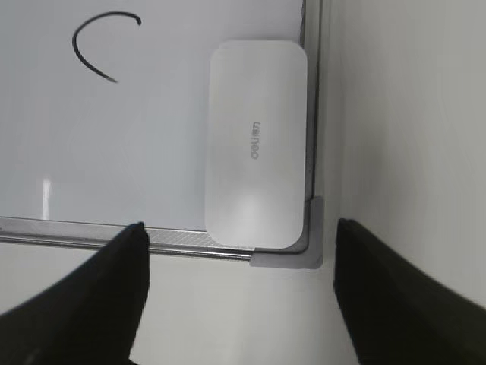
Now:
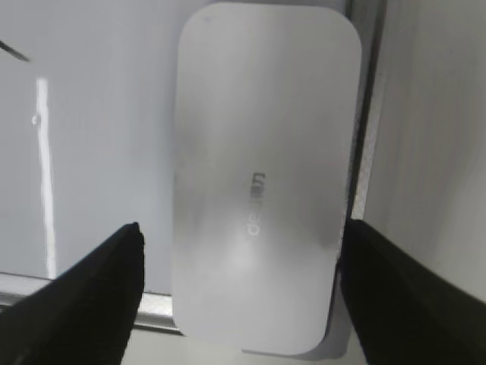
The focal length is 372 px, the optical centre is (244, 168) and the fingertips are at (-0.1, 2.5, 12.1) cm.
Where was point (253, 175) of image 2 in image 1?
[253, 123]
